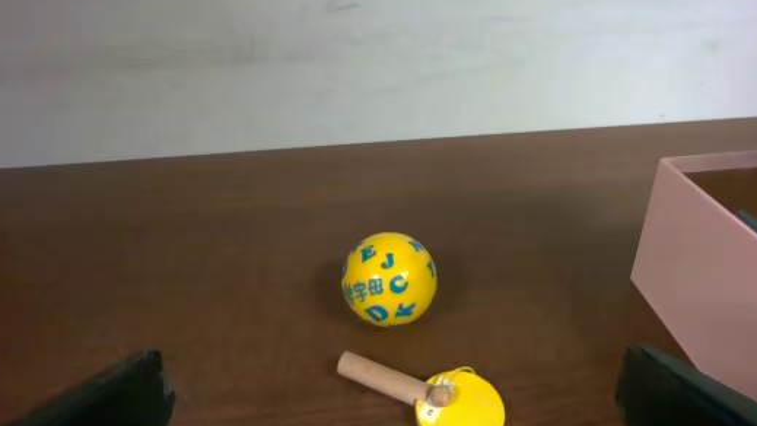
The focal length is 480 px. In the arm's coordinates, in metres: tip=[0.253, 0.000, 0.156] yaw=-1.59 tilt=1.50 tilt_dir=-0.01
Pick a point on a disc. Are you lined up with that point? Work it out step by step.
Disc: pixel (458, 412)
Spot straight below the gripper: below the picture
Gap right in the picture ≈ 0.026 m
Gap up in the picture ≈ 0.105 m
Picture right, in the arm's axes = (cos(yaw), sin(yaw)) = (cos(-1.59), sin(-1.59)) = (-0.019, -1.000)
Picture up, in the arm's axes = (-sin(yaw), cos(yaw)) = (1.000, -0.019)
Move = gap right × picture right + gap up × picture up = 0.026 × (-0.019, -1.000) + 0.105 × (1.000, -0.019) = (0.105, -0.028) m
Goal = tip + move = (0.253, 0.000) + (0.105, -0.028) = (0.358, -0.028) m
Length of the move = √(0.105² + (-0.028)²) = 0.109 m
Lined up (within 0.02 m)? 0.109 ≥ 0.02, so no
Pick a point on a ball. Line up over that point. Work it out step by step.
Ball: pixel (390, 279)
Spot straight below the gripper: below the picture
Gap right in the picture ≈ -0.011 m
Gap up in the picture ≈ 0.172 m
Picture right, in the arm's axes = (cos(yaw), sin(yaw)) = (cos(-1.59), sin(-1.59)) = (-0.019, -1.000)
Picture up, in the arm's axes = (-sin(yaw), cos(yaw)) = (1.000, -0.019)
Move = gap right × picture right + gap up × picture up = -0.011 × (-0.019, -1.000) + 0.172 × (1.000, -0.019) = (0.172, 0.008) m
Goal = tip + move = (0.253, 0.000) + (0.172, 0.008) = (0.425, 0.008) m
Length of the move = √(0.172² + 0.008²) = 0.172 m
Lined up before the move (within 0.02 m)? 0.172 ≥ 0.02, so no
